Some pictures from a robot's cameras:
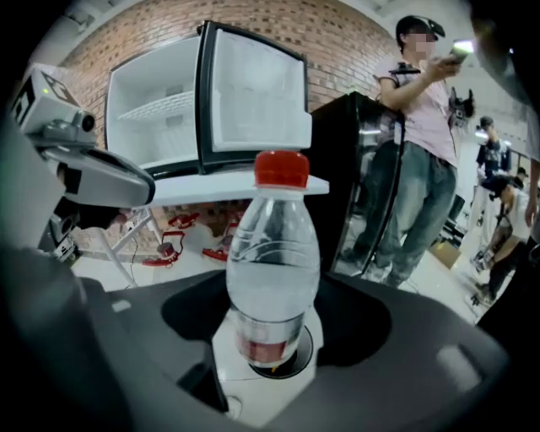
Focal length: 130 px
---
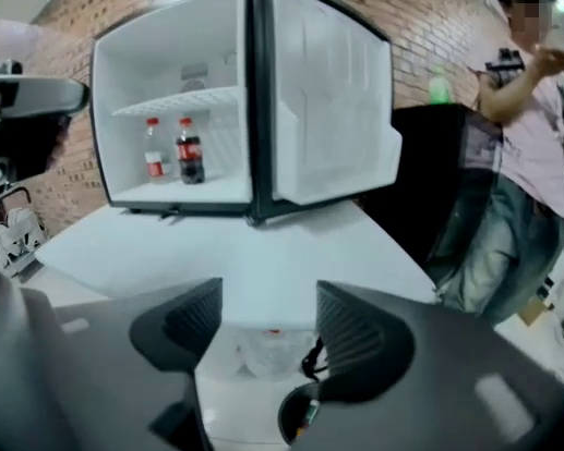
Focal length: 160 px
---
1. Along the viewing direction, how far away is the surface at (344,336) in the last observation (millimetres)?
roughly 75 mm
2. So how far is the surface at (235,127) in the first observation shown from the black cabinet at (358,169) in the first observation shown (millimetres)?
roughly 446 mm
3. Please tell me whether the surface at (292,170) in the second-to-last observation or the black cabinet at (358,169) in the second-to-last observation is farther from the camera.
the black cabinet at (358,169) in the second-to-last observation
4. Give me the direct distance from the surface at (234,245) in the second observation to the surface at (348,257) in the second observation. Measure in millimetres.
roughly 191 mm
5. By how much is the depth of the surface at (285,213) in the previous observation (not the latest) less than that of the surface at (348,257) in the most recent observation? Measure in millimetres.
196 mm
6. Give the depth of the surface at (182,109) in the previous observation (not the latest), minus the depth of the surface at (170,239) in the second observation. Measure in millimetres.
108 mm
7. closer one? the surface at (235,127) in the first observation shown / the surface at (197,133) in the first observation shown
the surface at (197,133) in the first observation shown
